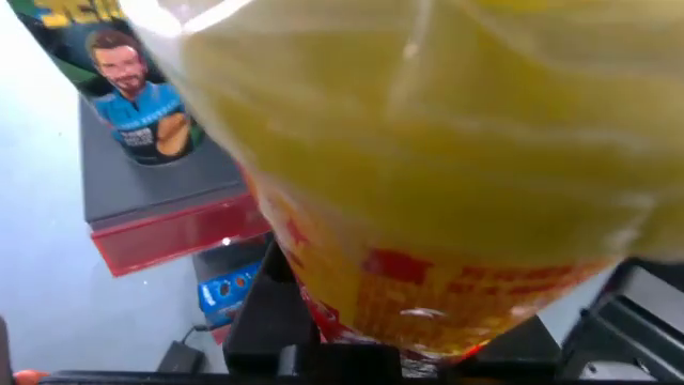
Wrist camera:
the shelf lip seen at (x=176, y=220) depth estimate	241 mm
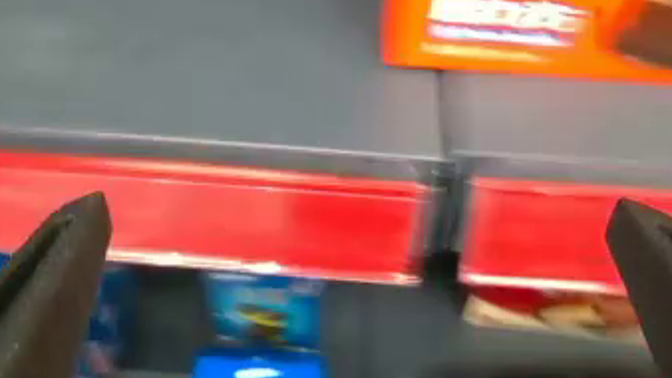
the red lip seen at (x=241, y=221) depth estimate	236 mm
